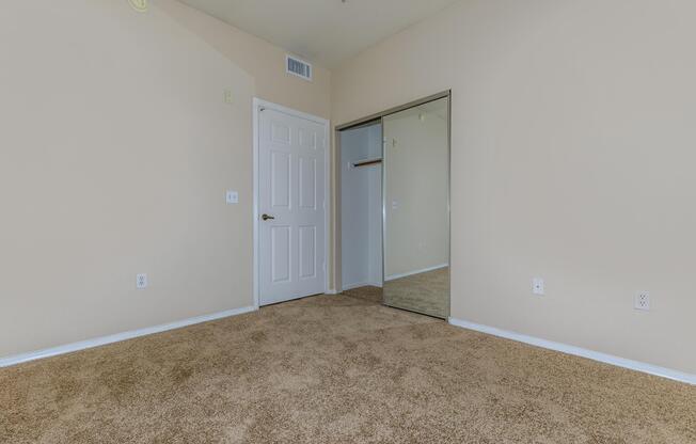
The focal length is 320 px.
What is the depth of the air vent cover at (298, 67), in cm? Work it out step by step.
Opposite edges: (285, 62), (312, 72)
True size: about 32.3 cm
Size in pixels = sqrt((312 - 285)^2 + (72 - 62)^2) = 29 px
Distance from the camera = focal length * true size / size in pixels = 320 * 32.3 / 29 = 356.4 cm
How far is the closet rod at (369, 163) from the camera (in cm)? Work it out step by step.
Opposite edges: (352, 166), (382, 160)
True size: about 39.8 cm
Size in pixels = sqrt((382 - 352)^2 + (166 - 160)^2) = 31 px
Distance from the camera = focal length * true size / size in pixels = 320 * 39.8 / 31 = 410.8 cm
